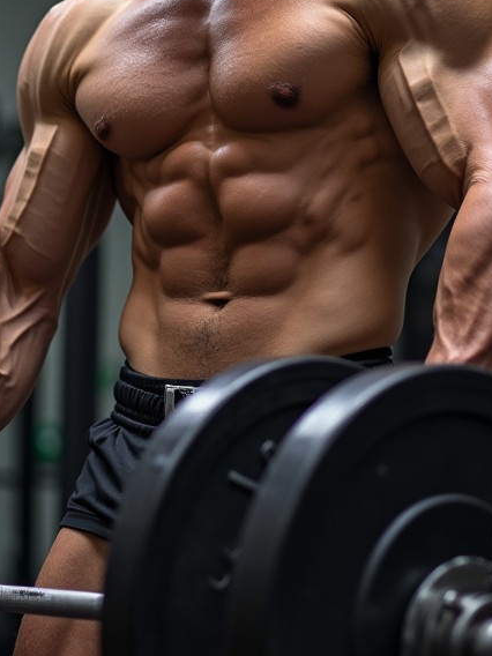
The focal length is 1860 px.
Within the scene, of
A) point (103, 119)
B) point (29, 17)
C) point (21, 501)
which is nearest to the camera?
point (103, 119)

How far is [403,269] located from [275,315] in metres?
0.16

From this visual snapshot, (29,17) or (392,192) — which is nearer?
(392,192)

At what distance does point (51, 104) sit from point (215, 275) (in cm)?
36

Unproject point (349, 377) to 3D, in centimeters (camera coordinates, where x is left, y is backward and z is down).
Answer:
(-9, -169, 4)

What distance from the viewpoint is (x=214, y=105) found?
7.06 feet

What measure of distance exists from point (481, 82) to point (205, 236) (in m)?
0.40

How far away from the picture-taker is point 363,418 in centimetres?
149

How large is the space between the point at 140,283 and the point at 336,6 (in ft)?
1.46

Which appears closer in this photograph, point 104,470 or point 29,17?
point 104,470

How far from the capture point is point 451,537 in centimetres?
158

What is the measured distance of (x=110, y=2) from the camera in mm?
2327

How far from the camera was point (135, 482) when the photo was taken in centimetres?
157

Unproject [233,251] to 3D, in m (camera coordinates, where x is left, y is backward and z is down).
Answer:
(0.01, -2.14, -0.09)

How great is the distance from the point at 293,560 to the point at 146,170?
89 cm

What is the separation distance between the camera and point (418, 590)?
5.09 feet

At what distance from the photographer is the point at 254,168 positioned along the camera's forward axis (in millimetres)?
2113

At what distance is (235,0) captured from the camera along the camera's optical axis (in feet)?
7.11

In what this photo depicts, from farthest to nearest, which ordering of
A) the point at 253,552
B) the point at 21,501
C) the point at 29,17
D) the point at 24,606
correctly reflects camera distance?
1. the point at 29,17
2. the point at 21,501
3. the point at 24,606
4. the point at 253,552

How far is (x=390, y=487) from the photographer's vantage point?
1543 millimetres

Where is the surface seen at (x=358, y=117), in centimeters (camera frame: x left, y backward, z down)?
(-13, -208, -24)

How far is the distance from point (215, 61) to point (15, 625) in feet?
13.8

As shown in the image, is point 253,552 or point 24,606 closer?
point 253,552
